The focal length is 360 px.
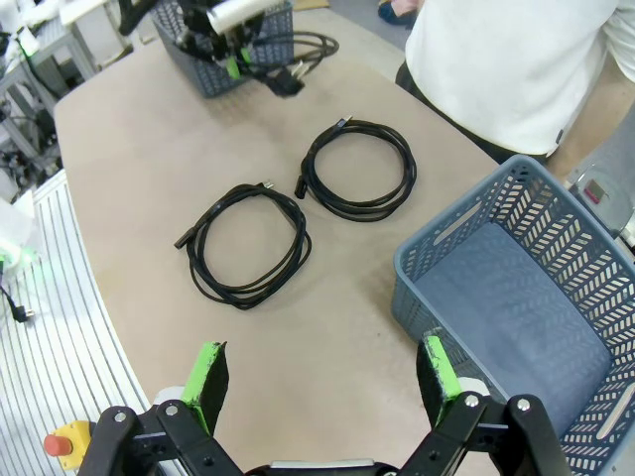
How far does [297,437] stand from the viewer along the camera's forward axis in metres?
0.35

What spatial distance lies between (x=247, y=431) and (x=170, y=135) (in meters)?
0.49

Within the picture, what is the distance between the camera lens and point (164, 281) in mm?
452

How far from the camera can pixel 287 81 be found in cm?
40.9

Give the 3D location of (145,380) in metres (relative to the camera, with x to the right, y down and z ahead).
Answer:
(-0.215, 0.168, 0.392)

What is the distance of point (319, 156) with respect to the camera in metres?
0.53

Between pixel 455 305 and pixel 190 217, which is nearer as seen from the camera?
pixel 455 305

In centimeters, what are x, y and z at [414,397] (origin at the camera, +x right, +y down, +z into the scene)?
(10.7, 16.8, 36.7)

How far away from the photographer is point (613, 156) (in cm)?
137.8

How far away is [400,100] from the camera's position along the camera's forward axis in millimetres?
581

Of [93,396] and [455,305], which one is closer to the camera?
[455,305]

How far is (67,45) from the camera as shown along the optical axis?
1237 millimetres

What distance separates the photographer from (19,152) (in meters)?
1.54

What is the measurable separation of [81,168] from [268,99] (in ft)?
1.24

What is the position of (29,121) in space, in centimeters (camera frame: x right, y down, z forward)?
(-171.9, -74.1, 154.7)

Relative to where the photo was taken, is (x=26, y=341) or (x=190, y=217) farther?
(x=26, y=341)

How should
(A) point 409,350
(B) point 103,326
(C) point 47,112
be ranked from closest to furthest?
(A) point 409,350, (B) point 103,326, (C) point 47,112

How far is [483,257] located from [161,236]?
44.4 centimetres

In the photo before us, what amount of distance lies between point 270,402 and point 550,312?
14.30 inches

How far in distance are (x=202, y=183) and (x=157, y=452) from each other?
1.574 feet

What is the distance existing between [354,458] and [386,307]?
179 mm

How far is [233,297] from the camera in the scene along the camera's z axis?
16.70 inches

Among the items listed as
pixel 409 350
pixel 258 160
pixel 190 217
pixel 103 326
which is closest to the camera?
pixel 409 350
